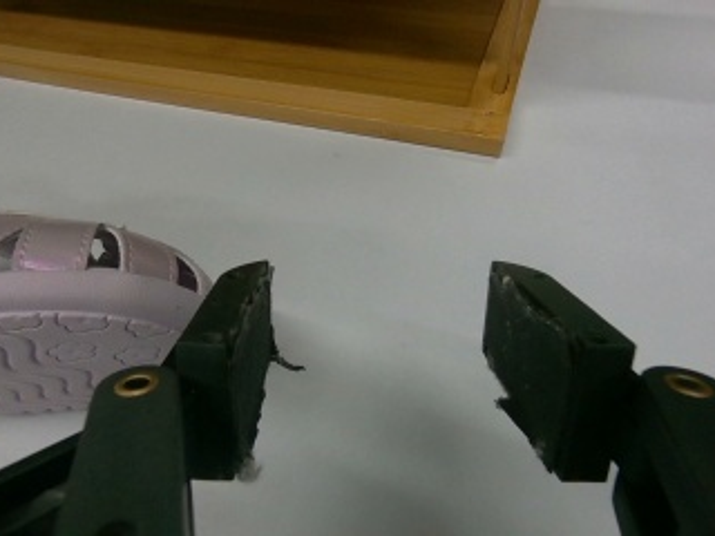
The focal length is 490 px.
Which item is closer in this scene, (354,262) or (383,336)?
(383,336)

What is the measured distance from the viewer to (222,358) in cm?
6.9

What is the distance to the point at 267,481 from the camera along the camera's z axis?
0.14 metres

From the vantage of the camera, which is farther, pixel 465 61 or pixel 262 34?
pixel 262 34

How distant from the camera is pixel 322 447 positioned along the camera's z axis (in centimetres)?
14.4

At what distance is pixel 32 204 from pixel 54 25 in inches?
6.84

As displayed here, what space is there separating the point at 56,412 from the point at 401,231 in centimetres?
13.7

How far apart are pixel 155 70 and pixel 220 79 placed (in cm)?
4.2

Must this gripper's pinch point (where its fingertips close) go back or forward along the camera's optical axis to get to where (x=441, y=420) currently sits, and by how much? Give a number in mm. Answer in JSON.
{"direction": "forward", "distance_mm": 35}

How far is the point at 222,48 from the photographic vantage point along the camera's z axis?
0.28 m

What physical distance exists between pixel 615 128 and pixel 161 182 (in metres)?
0.21

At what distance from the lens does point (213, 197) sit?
21.2 centimetres

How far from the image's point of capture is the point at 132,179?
0.729ft

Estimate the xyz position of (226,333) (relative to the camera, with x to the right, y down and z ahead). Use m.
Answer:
(-0.020, 0.010, 0.073)

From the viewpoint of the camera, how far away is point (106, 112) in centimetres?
25.8

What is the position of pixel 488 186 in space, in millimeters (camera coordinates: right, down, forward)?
(55, -34, 208)

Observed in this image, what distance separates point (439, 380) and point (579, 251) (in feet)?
0.25

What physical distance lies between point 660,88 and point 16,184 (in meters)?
0.32

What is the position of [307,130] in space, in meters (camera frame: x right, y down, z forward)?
(-0.025, -0.067, 0.238)

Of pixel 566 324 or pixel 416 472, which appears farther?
pixel 416 472

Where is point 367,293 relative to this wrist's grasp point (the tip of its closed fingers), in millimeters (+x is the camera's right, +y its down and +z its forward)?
(0, 1, 64)

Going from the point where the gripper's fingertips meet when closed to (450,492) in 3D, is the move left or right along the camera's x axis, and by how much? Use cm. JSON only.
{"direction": "right", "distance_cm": 2.2}

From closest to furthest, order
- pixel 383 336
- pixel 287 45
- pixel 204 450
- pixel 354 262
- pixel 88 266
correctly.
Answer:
pixel 204 450 → pixel 88 266 → pixel 383 336 → pixel 354 262 → pixel 287 45

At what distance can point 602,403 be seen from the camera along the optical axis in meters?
0.07

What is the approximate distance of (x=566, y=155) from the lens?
21.7cm

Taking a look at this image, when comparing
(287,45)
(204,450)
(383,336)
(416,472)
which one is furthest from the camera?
(287,45)

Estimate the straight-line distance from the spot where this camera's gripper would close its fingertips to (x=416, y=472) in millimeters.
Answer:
58
